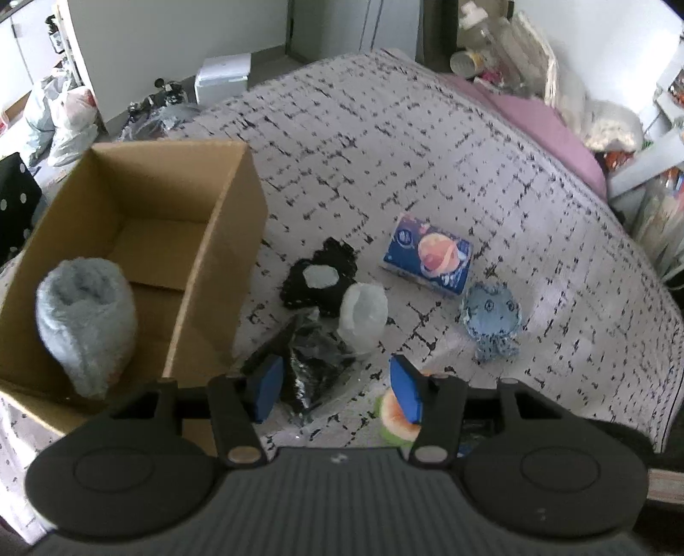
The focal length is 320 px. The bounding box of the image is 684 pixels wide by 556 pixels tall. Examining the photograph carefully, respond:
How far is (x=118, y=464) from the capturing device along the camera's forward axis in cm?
4.7

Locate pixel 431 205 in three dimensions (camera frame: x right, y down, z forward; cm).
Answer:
(9.5, -8.2, 30.6)

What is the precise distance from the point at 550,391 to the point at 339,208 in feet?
0.842

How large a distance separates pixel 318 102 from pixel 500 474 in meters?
0.406

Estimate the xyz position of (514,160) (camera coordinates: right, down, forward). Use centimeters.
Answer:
(23.1, -16.5, 34.7)

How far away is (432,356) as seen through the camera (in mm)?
234

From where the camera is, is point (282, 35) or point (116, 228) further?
point (282, 35)

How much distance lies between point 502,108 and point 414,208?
0.349 m

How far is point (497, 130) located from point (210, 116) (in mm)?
380

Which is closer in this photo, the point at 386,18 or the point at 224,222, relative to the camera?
the point at 224,222

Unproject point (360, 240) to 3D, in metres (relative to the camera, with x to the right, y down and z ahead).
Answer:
(0.020, -0.040, 0.281)

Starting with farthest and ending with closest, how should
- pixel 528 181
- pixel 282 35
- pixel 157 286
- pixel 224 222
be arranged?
pixel 282 35, pixel 528 181, pixel 157 286, pixel 224 222

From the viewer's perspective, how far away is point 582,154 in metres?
0.397

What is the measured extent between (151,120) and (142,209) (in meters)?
0.840

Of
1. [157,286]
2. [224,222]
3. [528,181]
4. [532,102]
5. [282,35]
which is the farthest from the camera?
[282,35]

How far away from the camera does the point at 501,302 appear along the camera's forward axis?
0.243m

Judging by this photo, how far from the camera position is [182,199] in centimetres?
23.6

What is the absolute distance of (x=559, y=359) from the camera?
237 mm

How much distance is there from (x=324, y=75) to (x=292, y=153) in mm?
172

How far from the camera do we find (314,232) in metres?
0.279

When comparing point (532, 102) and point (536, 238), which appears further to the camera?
point (532, 102)

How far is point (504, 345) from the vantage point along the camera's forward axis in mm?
240

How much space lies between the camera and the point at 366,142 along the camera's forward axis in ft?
1.083
